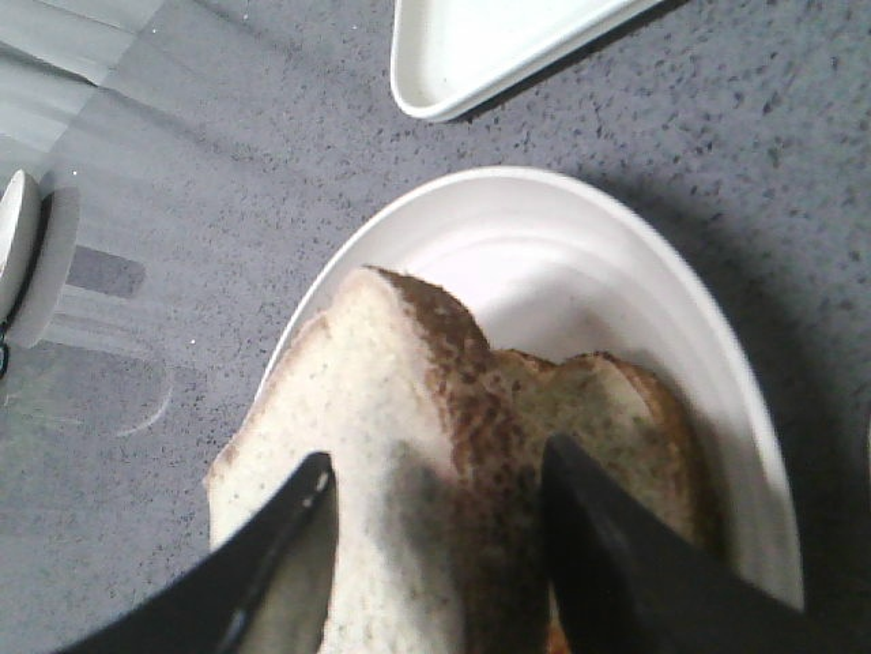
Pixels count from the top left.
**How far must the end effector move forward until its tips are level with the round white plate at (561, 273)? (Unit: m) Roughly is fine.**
Approximately 0.07 m.

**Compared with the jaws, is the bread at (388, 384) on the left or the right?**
Left, I think.

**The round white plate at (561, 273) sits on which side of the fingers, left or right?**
Right, judging by the image.

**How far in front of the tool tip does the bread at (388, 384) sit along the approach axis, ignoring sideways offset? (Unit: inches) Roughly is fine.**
1 in or so.

